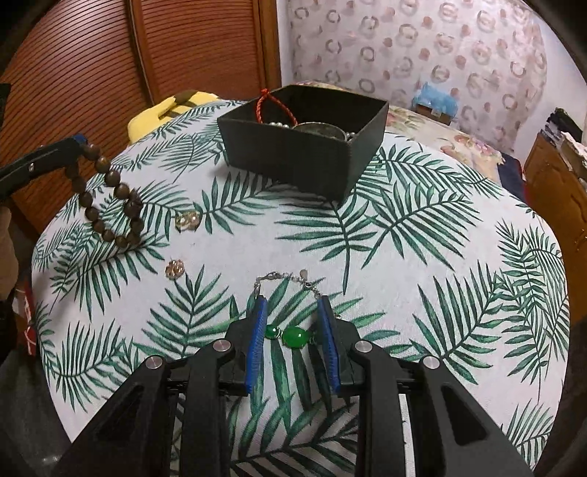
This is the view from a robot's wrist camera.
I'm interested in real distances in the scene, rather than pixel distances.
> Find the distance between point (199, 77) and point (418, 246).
My estimate is 1.113 metres.
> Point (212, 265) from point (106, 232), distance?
0.100 metres
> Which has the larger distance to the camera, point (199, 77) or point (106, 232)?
Point (199, 77) is further away.
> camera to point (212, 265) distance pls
Depth: 0.151 metres.
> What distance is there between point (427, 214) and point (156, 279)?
Roughly 0.225 metres.
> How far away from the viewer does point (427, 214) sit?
Looks like 0.168 metres.
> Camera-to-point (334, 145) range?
Estimated at 0.138 metres.
